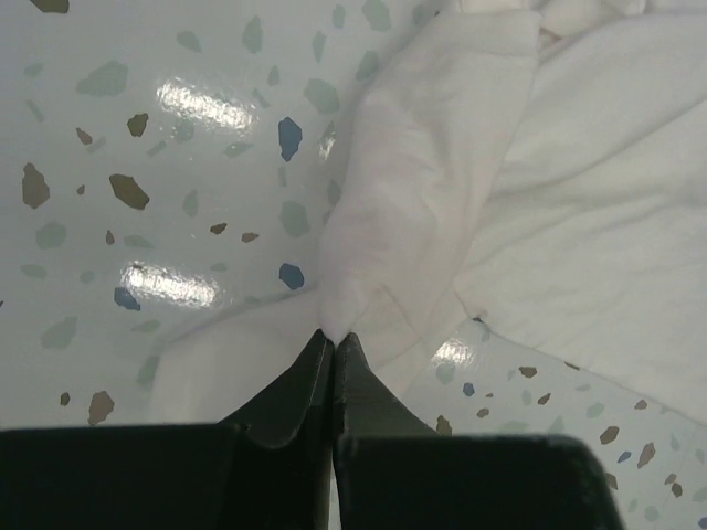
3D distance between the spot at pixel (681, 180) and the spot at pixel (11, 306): 39.0 centimetres
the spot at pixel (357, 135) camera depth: 21.0 centimetres
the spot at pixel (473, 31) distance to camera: 22.0 centimetres
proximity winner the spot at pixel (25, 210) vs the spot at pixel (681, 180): the spot at pixel (25, 210)
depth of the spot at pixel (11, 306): 21.4 centimetres
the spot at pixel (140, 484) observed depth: 3.0 centimetres
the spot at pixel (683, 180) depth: 27.0 centimetres
